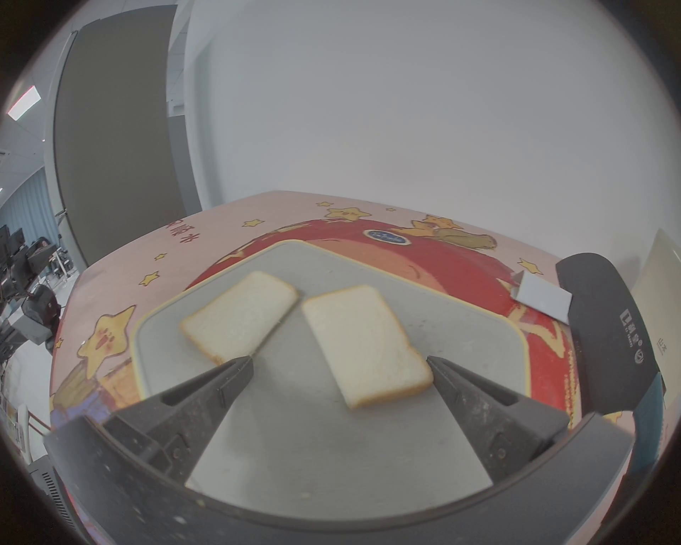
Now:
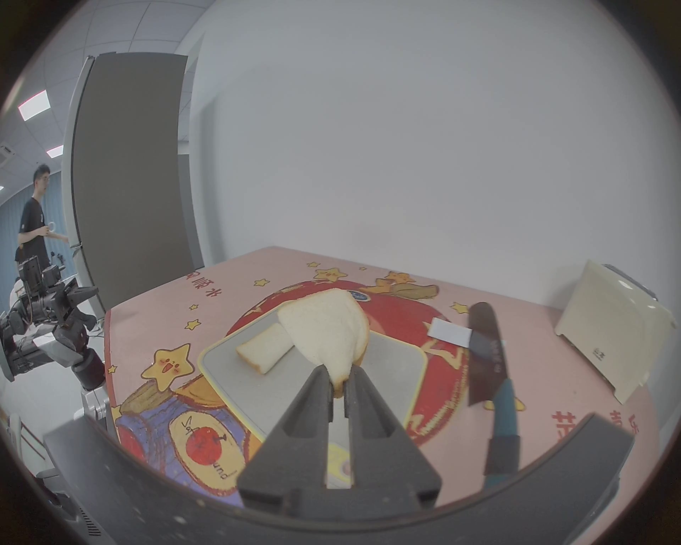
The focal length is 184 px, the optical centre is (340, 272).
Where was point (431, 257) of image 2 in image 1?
[479, 202]
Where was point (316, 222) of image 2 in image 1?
[328, 158]
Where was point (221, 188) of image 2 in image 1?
[219, 136]
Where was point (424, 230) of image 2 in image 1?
[472, 166]
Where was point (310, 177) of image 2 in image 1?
[322, 104]
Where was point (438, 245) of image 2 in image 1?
[489, 187]
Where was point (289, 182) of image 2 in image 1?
[295, 113]
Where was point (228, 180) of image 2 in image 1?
[227, 125]
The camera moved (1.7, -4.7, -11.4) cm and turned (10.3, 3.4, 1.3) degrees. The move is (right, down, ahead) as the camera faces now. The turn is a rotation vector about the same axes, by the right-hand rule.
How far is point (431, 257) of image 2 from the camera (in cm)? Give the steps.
Same point in image 1: (479, 202)
Lens distortion: too large to triangulate
Depth ≈ 43.9 cm
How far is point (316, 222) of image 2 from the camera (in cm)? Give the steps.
Same point in image 1: (328, 158)
Lens distortion: too large to triangulate
Depth ≈ 58.0 cm
